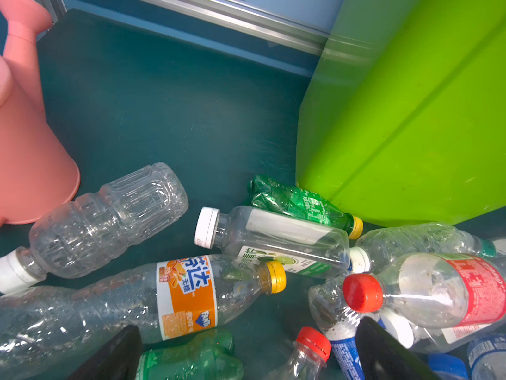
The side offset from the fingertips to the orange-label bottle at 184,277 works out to 2 in left.
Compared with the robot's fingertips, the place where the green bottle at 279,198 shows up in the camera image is higher.
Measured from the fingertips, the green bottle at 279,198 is 6 in away.
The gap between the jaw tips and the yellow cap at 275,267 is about 5 in.
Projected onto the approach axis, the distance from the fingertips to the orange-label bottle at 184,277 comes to 3 in.
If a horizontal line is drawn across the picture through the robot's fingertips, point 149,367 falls below it.
